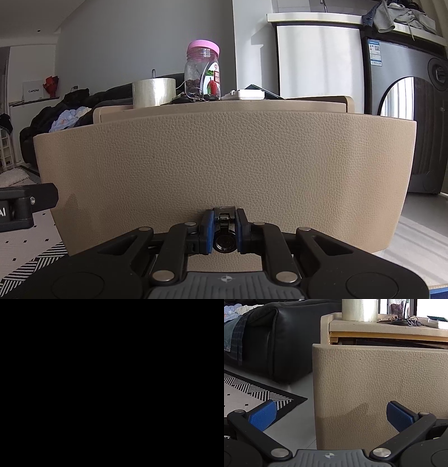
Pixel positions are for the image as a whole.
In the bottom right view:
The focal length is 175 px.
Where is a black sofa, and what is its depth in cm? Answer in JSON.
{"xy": [251, 333], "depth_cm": 103.3}
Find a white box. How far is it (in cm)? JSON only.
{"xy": [438, 324], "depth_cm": 31.7}
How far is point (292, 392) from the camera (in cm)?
100.6
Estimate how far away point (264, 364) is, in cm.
102.5
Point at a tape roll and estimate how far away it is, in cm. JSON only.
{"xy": [360, 309], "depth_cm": 38.9}
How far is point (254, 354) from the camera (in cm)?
104.3
